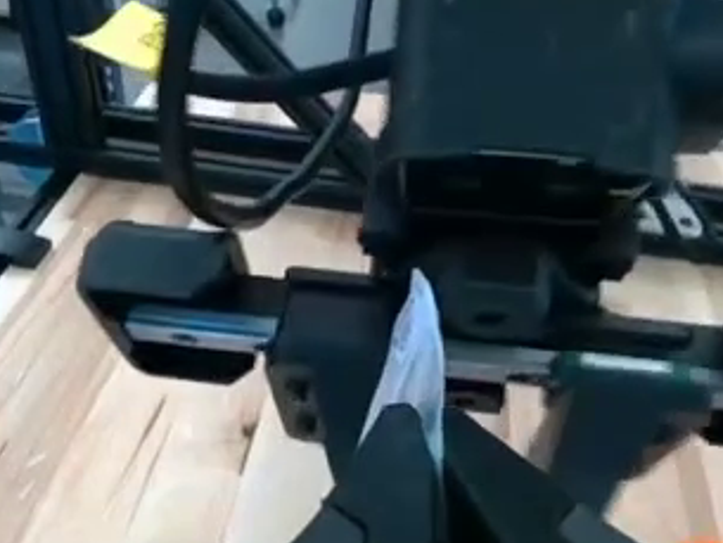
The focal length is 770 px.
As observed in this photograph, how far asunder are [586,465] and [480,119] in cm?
7.8

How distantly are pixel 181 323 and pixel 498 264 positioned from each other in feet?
0.242

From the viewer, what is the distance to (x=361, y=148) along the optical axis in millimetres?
536

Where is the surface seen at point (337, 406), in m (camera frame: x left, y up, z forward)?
(0.005, -0.030, 0.169)

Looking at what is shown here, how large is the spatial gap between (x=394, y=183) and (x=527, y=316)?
0.131 feet

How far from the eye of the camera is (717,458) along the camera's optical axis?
0.405 meters

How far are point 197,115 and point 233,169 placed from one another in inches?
3.14

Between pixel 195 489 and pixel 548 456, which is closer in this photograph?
pixel 548 456

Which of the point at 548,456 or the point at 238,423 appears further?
the point at 238,423

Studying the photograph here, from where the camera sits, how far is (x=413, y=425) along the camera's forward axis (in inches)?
3.75

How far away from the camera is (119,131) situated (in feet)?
1.921

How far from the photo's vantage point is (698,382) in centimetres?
15.8

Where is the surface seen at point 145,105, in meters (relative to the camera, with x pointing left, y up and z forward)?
(0.177, 0.135, 0.640)

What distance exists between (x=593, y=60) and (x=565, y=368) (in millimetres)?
61

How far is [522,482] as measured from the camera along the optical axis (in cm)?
7.9

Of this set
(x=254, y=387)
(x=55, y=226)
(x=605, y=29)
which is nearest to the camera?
(x=605, y=29)

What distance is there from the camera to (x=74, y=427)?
1.276 feet

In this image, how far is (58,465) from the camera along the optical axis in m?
0.370

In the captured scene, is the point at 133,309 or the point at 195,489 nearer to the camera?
the point at 133,309

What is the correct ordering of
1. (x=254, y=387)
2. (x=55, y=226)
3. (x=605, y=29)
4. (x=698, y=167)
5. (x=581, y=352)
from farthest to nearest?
(x=698, y=167)
(x=55, y=226)
(x=254, y=387)
(x=581, y=352)
(x=605, y=29)

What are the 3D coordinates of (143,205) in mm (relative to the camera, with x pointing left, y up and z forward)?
(154, 46, 546)

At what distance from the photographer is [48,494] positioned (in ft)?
1.171

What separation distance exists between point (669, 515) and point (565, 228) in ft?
0.900
